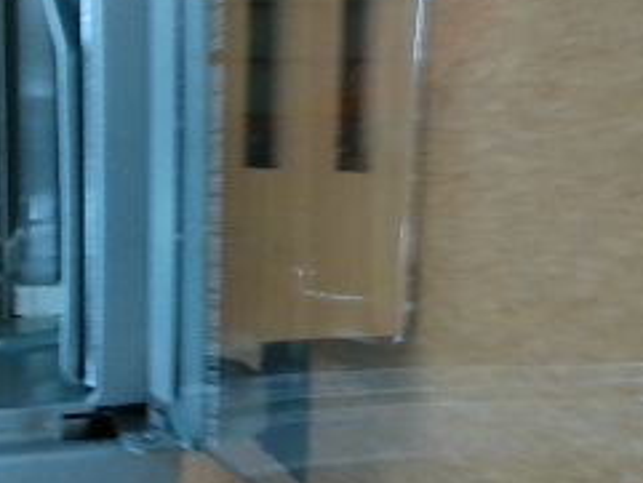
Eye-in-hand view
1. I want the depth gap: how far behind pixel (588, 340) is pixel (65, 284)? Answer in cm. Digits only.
4.1
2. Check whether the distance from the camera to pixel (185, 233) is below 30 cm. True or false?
true
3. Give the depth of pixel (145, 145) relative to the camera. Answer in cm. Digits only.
19.0
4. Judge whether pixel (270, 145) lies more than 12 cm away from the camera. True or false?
true
